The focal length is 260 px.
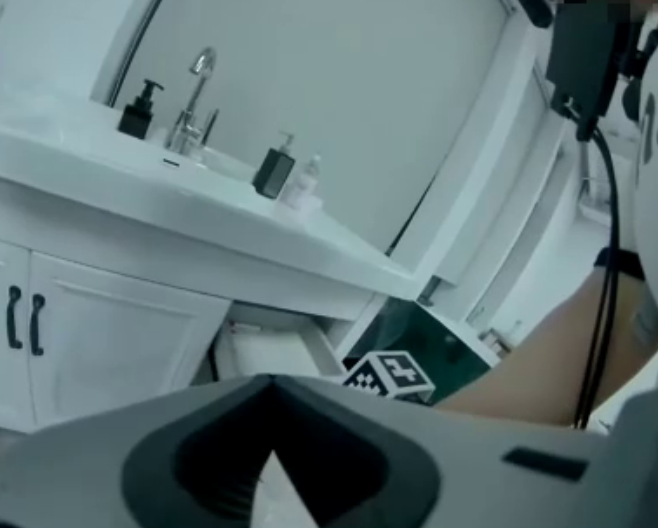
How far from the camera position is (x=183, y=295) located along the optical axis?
338mm

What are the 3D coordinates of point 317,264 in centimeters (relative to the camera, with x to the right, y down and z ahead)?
(-1.7, 0.0, 39.5)

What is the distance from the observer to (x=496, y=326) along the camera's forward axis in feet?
9.28

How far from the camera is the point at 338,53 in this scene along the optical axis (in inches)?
34.20

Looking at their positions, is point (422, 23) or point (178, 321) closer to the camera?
point (178, 321)

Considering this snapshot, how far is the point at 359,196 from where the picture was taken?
1.29 meters

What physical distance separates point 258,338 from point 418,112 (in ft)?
4.30

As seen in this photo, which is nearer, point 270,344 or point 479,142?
point 270,344

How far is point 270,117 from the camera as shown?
87.5cm

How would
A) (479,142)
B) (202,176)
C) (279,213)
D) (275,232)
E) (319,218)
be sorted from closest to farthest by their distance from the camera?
(275,232), (202,176), (279,213), (319,218), (479,142)

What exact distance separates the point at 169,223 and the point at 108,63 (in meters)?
0.65

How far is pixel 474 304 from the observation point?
2203mm

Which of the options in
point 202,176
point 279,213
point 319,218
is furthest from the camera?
point 319,218

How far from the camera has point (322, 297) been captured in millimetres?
484

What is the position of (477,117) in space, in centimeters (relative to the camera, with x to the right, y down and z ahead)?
(89.8, -82.4, 135.7)

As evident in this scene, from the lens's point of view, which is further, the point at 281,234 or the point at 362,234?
the point at 362,234

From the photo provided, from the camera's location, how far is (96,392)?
33.7 centimetres

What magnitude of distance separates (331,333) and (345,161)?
83.9 cm

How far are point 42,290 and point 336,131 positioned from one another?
1103mm

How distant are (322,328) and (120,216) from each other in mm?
445

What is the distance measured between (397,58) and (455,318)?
6.718 ft

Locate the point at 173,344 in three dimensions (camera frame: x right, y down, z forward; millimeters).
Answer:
(-249, 136, 373)

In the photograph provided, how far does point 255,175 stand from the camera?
71.6 centimetres
